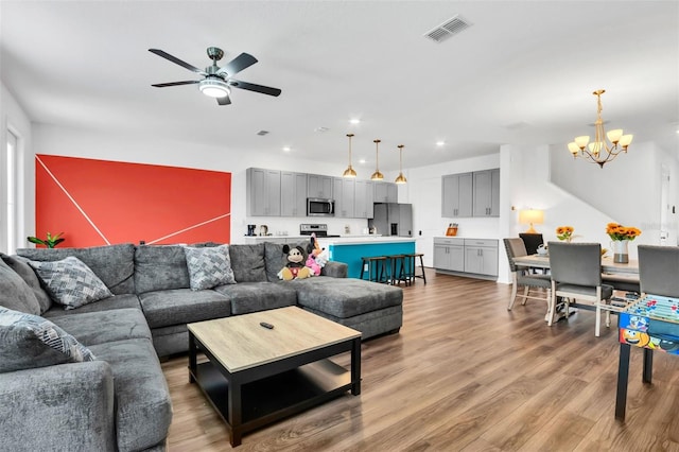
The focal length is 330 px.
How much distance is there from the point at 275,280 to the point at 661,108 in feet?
17.5

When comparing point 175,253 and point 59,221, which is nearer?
point 175,253

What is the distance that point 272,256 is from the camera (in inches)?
158

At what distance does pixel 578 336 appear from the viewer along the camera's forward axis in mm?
3363

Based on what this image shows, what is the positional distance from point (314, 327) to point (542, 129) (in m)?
5.02

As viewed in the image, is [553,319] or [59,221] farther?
[59,221]

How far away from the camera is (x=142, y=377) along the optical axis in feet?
4.78

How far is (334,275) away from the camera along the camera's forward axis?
159 inches

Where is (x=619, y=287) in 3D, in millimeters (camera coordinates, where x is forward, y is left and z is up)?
(3865, -3279, -716)

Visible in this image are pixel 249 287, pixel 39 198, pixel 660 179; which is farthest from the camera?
pixel 660 179

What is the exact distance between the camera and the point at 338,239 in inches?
220

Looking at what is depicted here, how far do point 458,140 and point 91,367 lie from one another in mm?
6048

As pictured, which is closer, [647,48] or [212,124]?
[647,48]

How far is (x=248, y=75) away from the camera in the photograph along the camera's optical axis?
3.39 m

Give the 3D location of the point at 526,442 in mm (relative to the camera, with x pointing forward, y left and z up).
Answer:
(1730, -983, -1139)

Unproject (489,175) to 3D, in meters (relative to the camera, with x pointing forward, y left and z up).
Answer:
(6.94, -3.16, 1.06)

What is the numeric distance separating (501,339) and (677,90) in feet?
11.1

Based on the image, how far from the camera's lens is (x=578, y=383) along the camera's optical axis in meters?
2.37

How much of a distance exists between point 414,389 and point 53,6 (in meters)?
3.67

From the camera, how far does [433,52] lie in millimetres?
2873

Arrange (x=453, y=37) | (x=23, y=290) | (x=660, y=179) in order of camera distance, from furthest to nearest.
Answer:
(x=660, y=179)
(x=453, y=37)
(x=23, y=290)

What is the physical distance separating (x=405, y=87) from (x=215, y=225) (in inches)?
179

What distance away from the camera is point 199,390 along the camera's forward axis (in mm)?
2238
